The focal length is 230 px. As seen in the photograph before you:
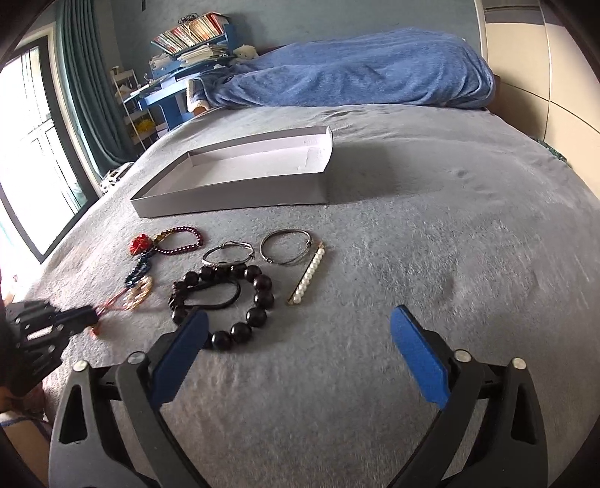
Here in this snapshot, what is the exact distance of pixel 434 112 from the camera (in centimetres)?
54.6

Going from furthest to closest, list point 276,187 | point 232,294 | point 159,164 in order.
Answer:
point 159,164
point 276,187
point 232,294

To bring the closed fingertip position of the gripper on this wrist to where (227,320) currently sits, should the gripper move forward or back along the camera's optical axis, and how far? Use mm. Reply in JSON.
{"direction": "forward", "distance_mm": 29}

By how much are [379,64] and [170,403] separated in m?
1.120

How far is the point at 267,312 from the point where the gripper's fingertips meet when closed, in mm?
38

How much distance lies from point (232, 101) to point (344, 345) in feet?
3.523

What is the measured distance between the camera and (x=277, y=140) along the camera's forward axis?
378mm

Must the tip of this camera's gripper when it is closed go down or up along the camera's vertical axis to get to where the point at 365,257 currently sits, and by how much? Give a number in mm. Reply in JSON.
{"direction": "up", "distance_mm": 27}

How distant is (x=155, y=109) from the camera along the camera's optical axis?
1.589 m

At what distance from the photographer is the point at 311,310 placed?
15.5cm

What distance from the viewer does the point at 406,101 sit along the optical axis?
0.674 metres

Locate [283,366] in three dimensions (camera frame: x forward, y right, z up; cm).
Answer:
(12.7, -0.8, -7.3)

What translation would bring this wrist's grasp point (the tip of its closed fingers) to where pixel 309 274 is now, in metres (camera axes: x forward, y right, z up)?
(0.047, 0.008, 0.015)

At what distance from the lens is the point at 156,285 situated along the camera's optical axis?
19.6cm

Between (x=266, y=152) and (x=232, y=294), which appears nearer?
(x=232, y=294)

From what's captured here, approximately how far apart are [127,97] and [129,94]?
0.037 m

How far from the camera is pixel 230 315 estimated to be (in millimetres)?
161

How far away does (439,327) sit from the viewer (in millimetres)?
124

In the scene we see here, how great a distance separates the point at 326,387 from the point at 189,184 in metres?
0.370

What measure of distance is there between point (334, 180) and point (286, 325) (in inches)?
7.83

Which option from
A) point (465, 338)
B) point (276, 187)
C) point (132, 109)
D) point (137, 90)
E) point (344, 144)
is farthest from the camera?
point (132, 109)

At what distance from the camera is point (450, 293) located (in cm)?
14.1

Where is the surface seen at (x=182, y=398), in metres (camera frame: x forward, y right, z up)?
(0.113, -0.076, -0.100)

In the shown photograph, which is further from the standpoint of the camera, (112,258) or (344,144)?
(344,144)

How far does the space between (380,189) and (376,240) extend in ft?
0.298

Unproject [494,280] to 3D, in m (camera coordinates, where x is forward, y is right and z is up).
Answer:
(0.136, 0.161, -0.028)

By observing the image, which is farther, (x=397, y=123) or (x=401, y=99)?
(x=401, y=99)
